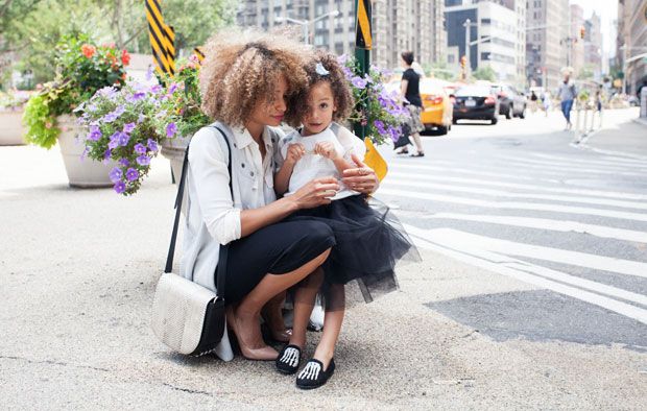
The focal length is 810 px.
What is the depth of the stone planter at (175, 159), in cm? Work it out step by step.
Edges: (186, 136), (173, 183)
Real span ≈ 28.7 cm
Span in pixels = √((186 - 173)² + (183 - 136)²) = 49 px
Depth = focal length · real span / span in pixels = 810 · 28.7 / 49 = 474.4 cm
